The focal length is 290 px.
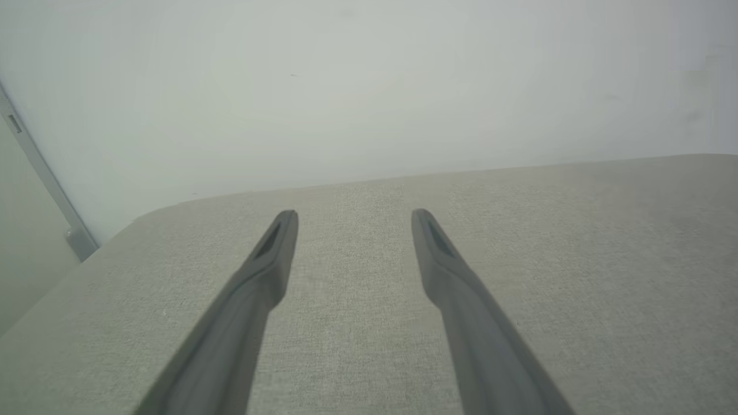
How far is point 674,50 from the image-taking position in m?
0.528

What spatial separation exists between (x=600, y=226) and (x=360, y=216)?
27.0 centimetres

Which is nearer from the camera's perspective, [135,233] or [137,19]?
[135,233]

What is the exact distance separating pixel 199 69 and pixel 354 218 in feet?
1.472

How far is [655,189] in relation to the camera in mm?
366

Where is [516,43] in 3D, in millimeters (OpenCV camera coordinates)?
(277, -309, 523)

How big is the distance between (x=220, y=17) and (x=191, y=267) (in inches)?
17.64

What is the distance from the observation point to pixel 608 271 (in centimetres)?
25.5

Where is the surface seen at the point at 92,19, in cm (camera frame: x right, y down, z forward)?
(-51.4, -34.9, 48.2)

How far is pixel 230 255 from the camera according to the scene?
1.071 feet

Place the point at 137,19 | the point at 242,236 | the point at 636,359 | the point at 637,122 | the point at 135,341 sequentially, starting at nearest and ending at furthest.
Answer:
the point at 636,359
the point at 135,341
the point at 242,236
the point at 137,19
the point at 637,122

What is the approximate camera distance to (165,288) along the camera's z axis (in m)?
0.292

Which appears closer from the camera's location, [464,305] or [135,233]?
[464,305]

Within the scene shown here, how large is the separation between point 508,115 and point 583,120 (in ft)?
0.558

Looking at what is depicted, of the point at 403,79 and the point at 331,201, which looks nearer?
the point at 331,201

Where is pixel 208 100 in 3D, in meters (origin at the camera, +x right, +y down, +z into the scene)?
(-0.323, -0.216, 0.563)

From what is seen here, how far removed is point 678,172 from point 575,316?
1.249 feet

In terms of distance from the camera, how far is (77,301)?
0.972 feet

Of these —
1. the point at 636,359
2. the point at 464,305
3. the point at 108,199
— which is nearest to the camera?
the point at 464,305

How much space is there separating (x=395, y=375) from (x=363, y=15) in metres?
0.546

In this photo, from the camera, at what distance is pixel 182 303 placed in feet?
0.892

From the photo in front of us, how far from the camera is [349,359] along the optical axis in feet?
0.697

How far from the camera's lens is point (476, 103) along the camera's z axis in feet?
1.893
